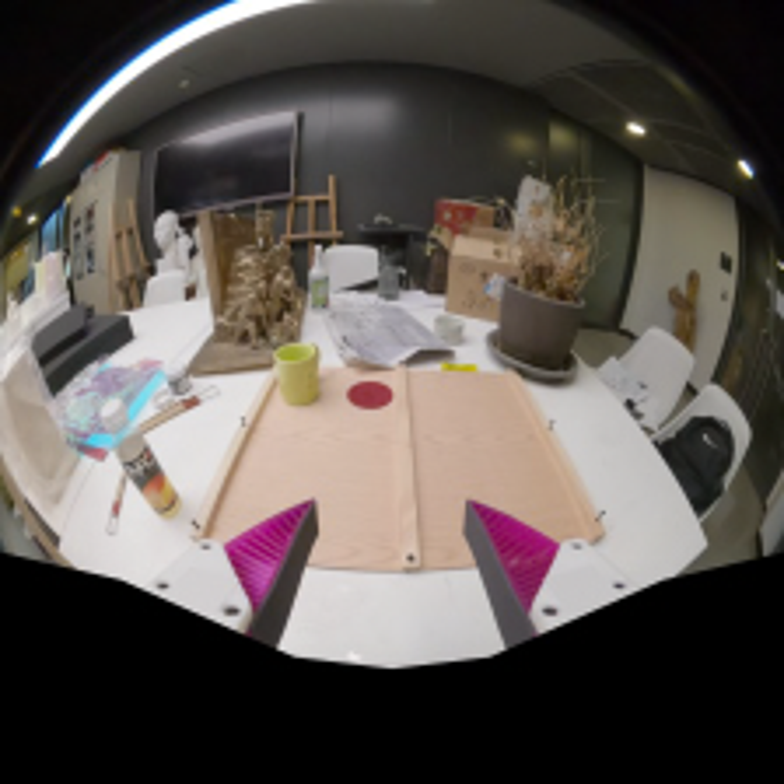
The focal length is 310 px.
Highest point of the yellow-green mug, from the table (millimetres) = 96
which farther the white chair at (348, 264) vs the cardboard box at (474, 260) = white chair
